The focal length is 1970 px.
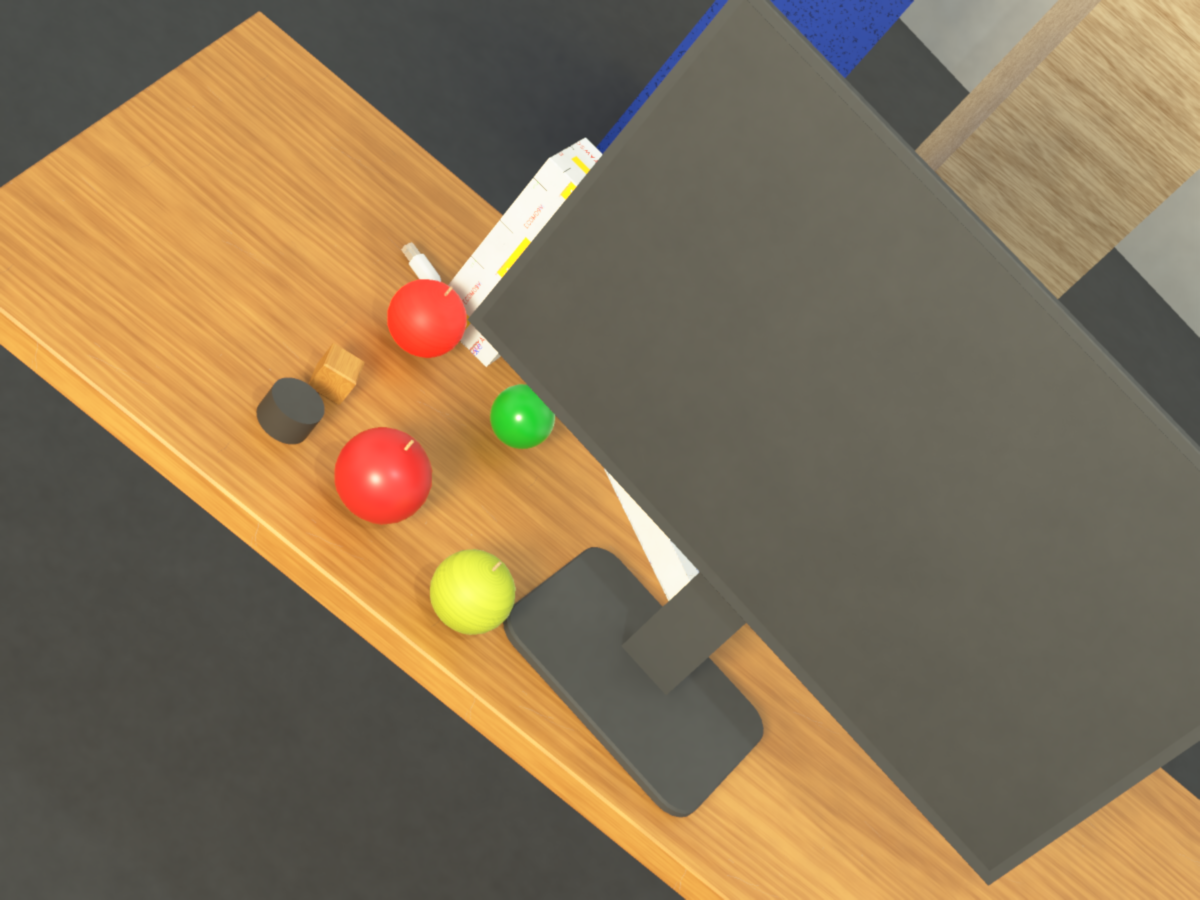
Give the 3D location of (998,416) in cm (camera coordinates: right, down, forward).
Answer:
(28.0, -2.4, 138.9)

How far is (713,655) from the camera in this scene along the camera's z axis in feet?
5.63

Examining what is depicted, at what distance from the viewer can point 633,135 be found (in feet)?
4.78

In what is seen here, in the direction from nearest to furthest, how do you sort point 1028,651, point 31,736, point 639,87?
point 1028,651 → point 31,736 → point 639,87

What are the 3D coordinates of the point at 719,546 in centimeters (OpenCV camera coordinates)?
(9.4, 7.6, 154.4)

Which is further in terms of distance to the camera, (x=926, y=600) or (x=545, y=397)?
(x=545, y=397)

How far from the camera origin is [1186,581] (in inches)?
53.60

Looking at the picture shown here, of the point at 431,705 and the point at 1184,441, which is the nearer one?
the point at 1184,441

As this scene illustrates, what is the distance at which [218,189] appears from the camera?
171.9 cm

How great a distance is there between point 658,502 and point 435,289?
297 mm

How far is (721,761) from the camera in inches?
63.91

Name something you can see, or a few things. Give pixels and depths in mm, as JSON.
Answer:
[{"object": "cube", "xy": [336, 374], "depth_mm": 1615}, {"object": "cap", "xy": [290, 411], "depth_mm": 1556}]

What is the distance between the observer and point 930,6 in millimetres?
4614

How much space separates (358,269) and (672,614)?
17.07 inches

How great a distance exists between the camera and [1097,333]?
4.22 meters

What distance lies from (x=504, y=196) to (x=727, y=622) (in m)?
1.77

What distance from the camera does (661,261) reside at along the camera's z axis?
1.48m

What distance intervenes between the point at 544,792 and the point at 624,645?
34.53 inches
